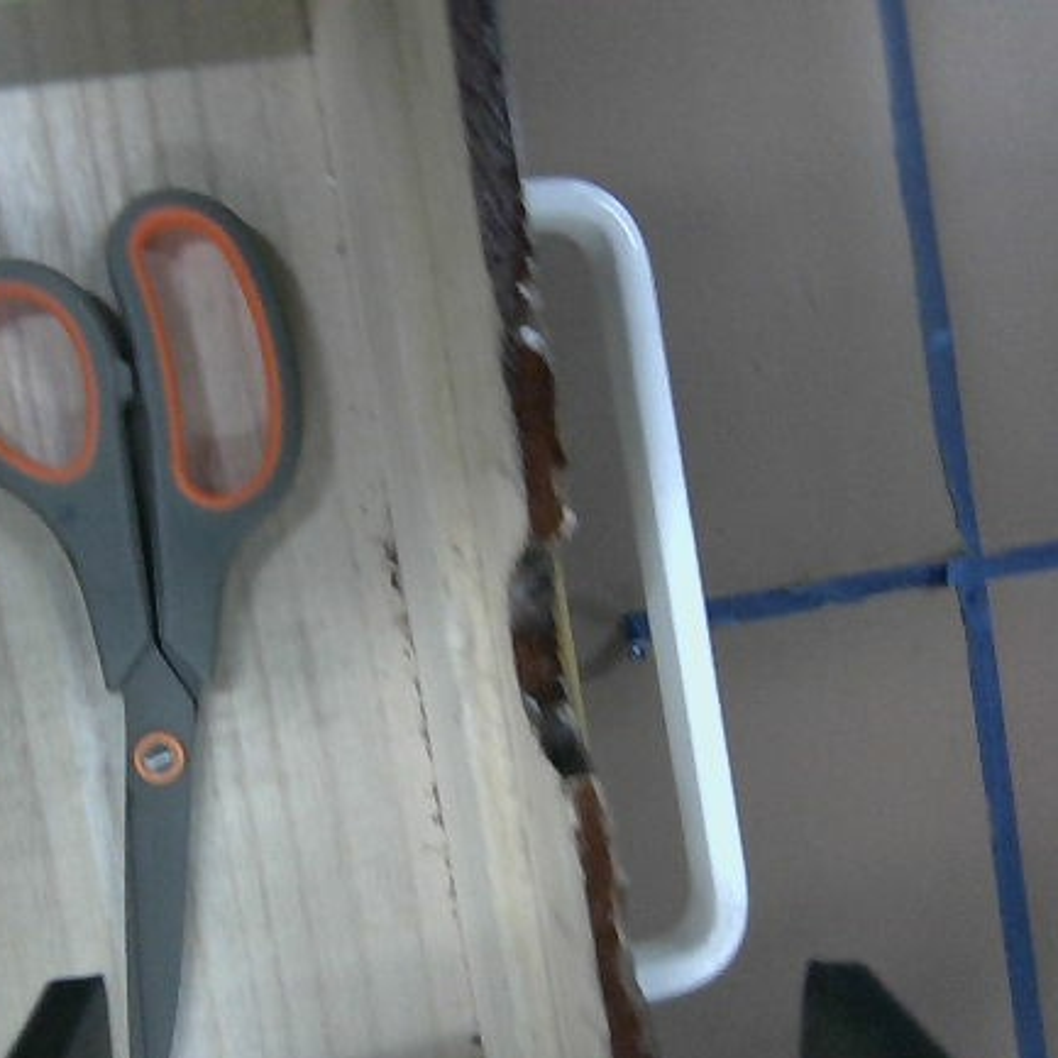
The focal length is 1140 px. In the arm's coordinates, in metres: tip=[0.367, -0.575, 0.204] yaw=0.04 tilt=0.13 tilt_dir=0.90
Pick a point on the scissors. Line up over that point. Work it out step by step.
Scissors: pixel (150, 531)
Going straight down, the gripper lands at: (381, 835)
Error right in the picture: about -0.049 m
Error up in the picture: about 0.070 m
Picture right, in the arm's axes = (cos(yaw), sin(yaw)) = (cos(0.04), sin(0.04)) = (0.999, 0.040)
Picture up, in the arm's axes = (-sin(yaw), cos(yaw)) = (-0.040, 0.999)
Move = error right * picture right + error up * picture up = -0.049 * (0.999, 0.040) + 0.070 * (-0.040, 0.999) = (-0.052, 0.068) m
Target = tip + move = (0.367, -0.575) + (-0.052, 0.068) = (0.315, -0.507) m
Distance to move = sqrt((-0.052)^2 + 0.068^2) = 0.086 m
Already lined up (within 0.02 m)? 0.086 >= 0.02, so no
